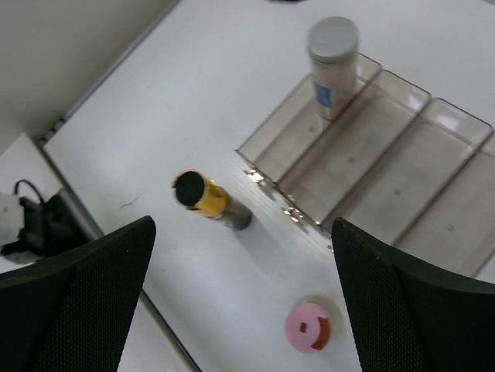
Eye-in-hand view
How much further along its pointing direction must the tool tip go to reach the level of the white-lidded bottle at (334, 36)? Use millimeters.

268 mm.

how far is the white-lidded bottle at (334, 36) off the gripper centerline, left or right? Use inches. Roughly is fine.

4 in right.

